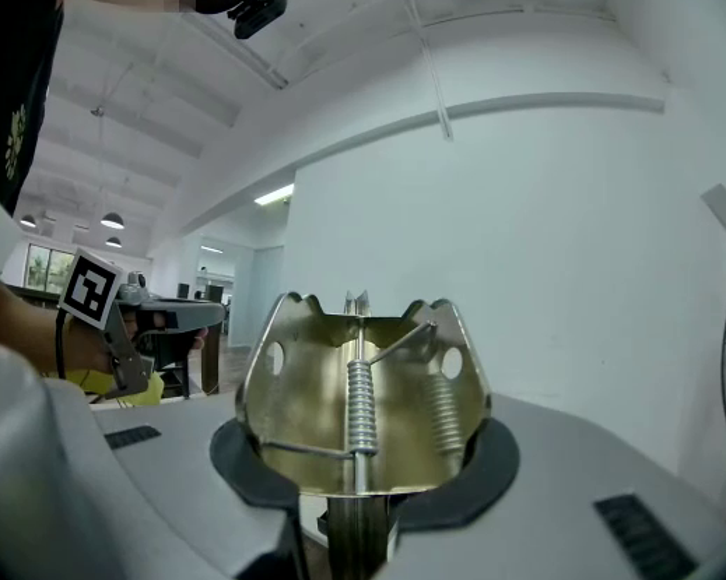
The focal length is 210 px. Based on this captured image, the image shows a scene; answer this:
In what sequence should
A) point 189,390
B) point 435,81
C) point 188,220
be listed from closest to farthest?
point 435,81, point 189,390, point 188,220

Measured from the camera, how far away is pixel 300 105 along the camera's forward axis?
1.429 meters

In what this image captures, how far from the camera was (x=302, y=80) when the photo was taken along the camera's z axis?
148.6cm

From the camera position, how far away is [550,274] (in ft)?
1.952

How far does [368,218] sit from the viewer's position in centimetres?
101.1

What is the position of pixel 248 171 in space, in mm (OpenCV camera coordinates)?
(-1114, -1120, 1696)

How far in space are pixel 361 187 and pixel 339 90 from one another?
0.987m

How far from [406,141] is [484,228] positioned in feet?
2.062

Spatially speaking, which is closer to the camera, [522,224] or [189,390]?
[522,224]

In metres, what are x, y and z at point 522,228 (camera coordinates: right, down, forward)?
(0.599, -0.221, 0.653)

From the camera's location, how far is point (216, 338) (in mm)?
2010

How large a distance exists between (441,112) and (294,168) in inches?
42.46

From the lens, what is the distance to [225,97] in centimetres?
190.1

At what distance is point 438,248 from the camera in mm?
822

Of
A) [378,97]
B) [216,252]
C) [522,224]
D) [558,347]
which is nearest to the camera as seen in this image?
[558,347]

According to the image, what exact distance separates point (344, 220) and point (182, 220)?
11.818ft

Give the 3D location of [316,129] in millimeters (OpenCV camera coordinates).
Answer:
(-340, -1145, 1246)

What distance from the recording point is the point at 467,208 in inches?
30.18

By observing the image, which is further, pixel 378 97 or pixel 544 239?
pixel 378 97

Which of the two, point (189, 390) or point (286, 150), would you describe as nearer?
point (286, 150)

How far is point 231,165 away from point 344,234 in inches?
80.42

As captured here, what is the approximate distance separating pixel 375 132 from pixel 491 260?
36.77 inches

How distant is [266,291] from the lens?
15.846ft
